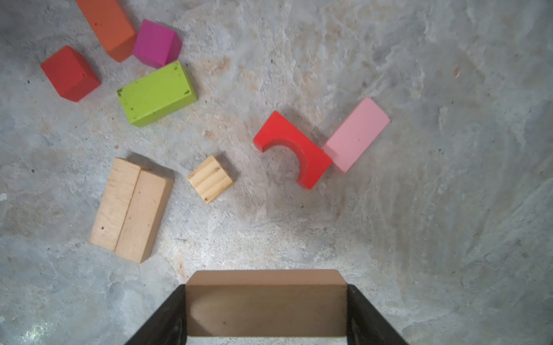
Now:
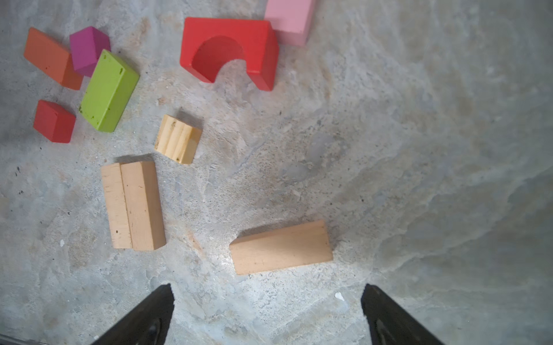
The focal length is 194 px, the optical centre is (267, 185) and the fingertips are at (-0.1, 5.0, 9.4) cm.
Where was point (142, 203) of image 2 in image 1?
[148, 217]
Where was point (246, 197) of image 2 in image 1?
[247, 253]
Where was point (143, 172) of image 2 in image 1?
[164, 190]
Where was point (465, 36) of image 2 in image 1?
[420, 228]
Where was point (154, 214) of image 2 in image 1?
[154, 229]
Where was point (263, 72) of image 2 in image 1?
[312, 187]
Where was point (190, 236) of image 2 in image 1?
[179, 261]
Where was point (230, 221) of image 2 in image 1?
[224, 266]
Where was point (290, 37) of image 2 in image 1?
[336, 168]
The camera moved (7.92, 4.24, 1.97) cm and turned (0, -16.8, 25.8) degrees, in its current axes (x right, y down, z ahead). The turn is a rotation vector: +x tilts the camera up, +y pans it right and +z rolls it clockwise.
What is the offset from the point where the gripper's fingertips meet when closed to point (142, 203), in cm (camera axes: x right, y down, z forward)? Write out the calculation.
Same point in image 1: (148, 217)
Lens distortion: small
Without the rotation = (148, 217) rotated by (0, 16.8, -25.8) degrees = (236, 245)
Shift in x = 236 - 142 = 94 px
Pixels from centre = 236 - 267 = -31 px
Depth = (focal length * move right - pixels from centre * move ahead) / shift = (194 * 7.92 - (-31) * 1.97) / 94 = (1536.48 - (-61.07)) / 94 = 1597.55 / 94 = 17.0 cm
Right of the camera = (x - centre x) * depth / focal length = (142 - 267) * 17.0 / 194 = -11.0 cm
Down from the camera = (y - centre y) * depth / focal length = (203 - 185) * 17.0 / 194 = 1.6 cm
From the fingertips = (right, down, depth) - fingertips = (-11.0, 1.6, 17.0) - (-0.1, 5.0, 9.4) = (-10.9, -3.4, 7.6) cm
Would the fingertips close on that exact spot? no
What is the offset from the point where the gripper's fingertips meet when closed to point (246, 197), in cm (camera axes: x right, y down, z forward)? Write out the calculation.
Same point in image 1: (247, 253)
Lens distortion: small
Without the rotation = (247, 253) rotated by (0, 16.8, -25.8) degrees = (336, 244)
Shift in x = 336 - 246 = 90 px
Pixels from centre = 336 - 267 = 69 px
Depth = (focal length * move right - pixels from centre * move ahead) / shift = (194 * 7.92 - 69 * 1.97) / 90 = (1536.48 - 135.93) / 90 = 1400.55 / 90 = 15.6 cm
Right of the camera = (x - centre x) * depth / focal length = (246 - 267) * 15.6 / 194 = -1.7 cm
Down from the camera = (y - centre y) * depth / focal length = (197 - 185) * 15.6 / 194 = 1.0 cm
From the fingertips = (right, down, depth) - fingertips = (-1.7, 1.0, 15.6) - (-0.1, 5.0, 9.4) = (-1.6, -4.0, 6.2) cm
Would the fingertips close on that exact spot? no
